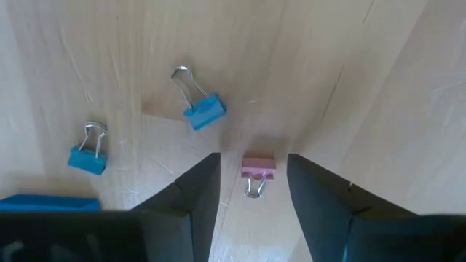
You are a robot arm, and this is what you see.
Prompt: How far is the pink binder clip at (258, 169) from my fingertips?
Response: 0.2 centimetres.

